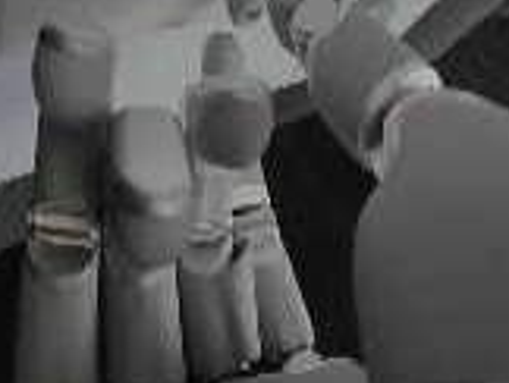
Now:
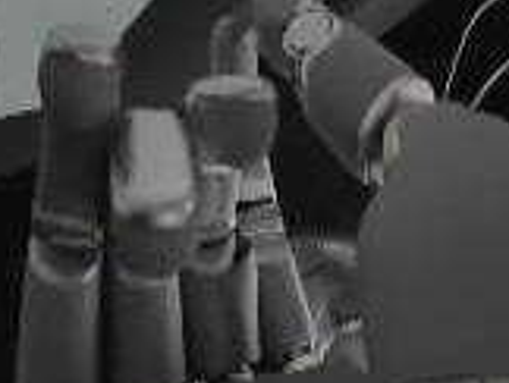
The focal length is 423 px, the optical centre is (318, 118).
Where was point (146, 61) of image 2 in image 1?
[429, 23]
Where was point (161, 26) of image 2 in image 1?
out of view
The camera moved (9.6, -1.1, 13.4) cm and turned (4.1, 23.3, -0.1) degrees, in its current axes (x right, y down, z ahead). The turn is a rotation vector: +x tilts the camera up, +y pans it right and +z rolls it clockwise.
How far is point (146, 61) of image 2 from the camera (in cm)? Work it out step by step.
Same point in image 1: (429, 23)
Lens distortion: too large to triangulate
Depth ≈ 40.5 cm
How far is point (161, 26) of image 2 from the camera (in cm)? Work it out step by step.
Same point in image 1: out of view, so can't triangulate
Depth ≈ 36.3 cm
